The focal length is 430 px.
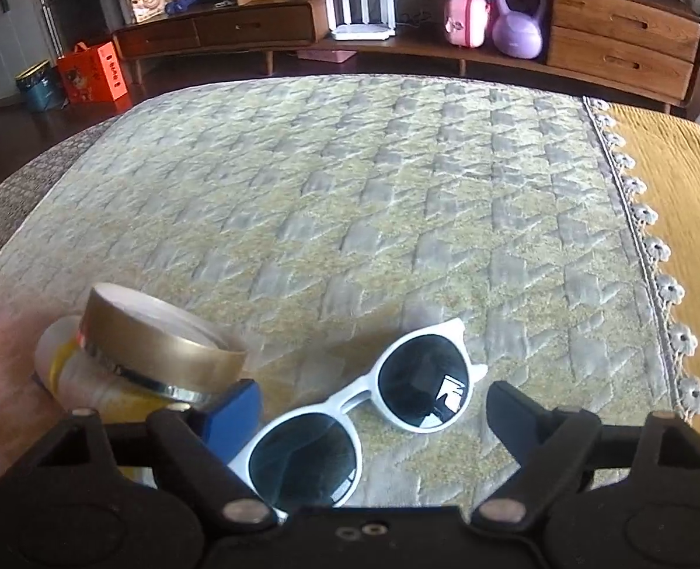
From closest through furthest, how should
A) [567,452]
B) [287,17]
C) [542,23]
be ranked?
1. [567,452]
2. [542,23]
3. [287,17]

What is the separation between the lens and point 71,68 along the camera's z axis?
5.908 feet

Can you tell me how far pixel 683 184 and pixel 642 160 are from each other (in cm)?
4.1

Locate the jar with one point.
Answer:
[160,347]

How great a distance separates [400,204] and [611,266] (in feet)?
0.46

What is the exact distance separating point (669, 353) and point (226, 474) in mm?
221

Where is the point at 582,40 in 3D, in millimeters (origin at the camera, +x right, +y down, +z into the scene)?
(721, -777, 1071)

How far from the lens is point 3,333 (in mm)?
246

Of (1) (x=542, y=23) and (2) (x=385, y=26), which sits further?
(2) (x=385, y=26)

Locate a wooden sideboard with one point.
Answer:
(443,25)

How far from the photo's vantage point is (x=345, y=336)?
21.7 cm

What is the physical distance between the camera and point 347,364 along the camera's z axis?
0.21 m

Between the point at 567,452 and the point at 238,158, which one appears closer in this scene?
the point at 567,452

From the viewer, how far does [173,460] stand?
69 mm

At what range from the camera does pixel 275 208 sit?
11.50 inches

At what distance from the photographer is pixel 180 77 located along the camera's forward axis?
186.6 centimetres

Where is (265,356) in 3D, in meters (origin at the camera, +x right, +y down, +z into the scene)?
(-0.042, 0.036, 0.214)

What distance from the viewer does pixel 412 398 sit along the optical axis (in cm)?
17.2

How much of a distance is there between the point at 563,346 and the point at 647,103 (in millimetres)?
1471

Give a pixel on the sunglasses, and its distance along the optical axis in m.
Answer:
(420, 380), 0.174 m
